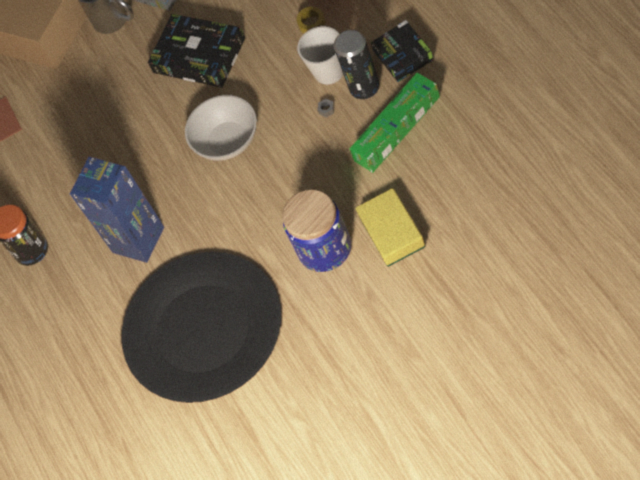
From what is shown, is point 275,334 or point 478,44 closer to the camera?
point 275,334

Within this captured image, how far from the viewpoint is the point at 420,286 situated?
231.9 cm

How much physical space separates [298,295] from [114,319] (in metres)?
0.305

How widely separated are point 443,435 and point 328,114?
60.8 cm

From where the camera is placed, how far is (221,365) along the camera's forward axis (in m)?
2.325

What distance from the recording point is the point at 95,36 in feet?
8.855

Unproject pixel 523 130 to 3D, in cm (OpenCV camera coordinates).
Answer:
(32.9, -17.7, 241.1)

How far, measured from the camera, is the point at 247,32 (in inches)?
103.47

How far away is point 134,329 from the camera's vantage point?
93.69 inches

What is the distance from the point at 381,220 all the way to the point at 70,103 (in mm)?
646

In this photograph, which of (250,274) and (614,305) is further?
(250,274)

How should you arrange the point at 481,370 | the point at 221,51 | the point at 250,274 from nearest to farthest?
the point at 481,370, the point at 250,274, the point at 221,51

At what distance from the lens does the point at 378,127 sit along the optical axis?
2.424 metres

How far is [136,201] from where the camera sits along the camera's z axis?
2.362m

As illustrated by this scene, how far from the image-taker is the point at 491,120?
2.434 meters

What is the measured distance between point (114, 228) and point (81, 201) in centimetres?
7.9

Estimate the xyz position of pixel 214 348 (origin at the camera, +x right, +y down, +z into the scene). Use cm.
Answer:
(-16.6, 17.0, 234.2)
